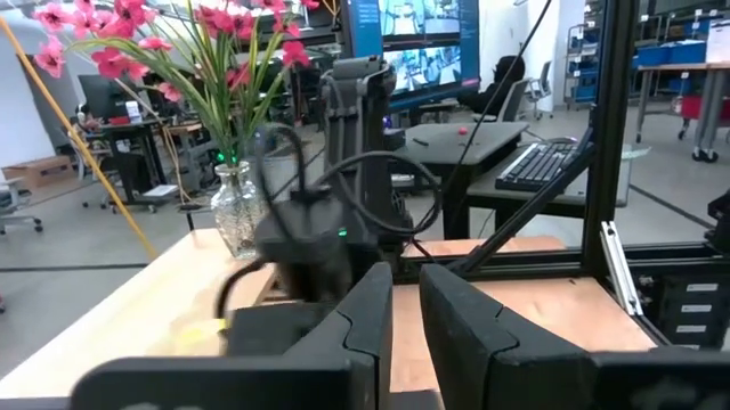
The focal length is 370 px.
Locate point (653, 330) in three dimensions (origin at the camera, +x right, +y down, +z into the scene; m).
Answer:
(0.391, 0.168, 0.502)

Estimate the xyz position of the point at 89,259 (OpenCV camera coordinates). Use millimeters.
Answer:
(-2232, 405, 2931)

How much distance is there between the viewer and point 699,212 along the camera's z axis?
2.689 meters

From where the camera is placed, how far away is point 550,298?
593 millimetres

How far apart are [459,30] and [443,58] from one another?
0.148 m

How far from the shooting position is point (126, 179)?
390.0 cm

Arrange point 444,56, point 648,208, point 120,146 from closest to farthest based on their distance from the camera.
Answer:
point 444,56
point 648,208
point 120,146

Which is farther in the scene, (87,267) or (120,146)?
(120,146)

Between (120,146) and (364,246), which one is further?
(120,146)

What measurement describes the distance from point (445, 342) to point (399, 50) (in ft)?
3.683

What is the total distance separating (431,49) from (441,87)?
5.20 inches

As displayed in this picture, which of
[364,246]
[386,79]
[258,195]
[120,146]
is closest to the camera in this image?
[364,246]

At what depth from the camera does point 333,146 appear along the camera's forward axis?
395 millimetres

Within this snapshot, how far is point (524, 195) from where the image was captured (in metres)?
0.852

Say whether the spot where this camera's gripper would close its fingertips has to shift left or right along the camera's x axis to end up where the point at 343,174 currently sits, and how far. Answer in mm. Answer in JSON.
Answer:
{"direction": "left", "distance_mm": 34}

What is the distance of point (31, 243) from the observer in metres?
3.374

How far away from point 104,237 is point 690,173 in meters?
5.505

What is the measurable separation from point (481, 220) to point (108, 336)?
86.1 cm

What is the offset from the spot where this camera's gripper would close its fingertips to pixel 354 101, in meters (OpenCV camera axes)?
(-0.025, -0.137, 0.297)

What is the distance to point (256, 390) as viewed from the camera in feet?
0.116

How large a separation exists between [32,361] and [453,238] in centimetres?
86.3

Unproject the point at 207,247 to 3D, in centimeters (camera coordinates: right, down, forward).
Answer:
(-24.1, 5.9, 55.2)

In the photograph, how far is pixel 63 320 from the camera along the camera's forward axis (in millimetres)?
2137

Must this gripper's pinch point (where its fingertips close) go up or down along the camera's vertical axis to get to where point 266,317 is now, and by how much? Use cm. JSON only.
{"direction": "down", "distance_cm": 4.4}

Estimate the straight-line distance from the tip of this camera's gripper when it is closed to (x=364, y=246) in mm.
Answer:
223

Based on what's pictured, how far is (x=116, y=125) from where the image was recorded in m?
3.589

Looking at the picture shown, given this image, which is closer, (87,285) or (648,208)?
(87,285)
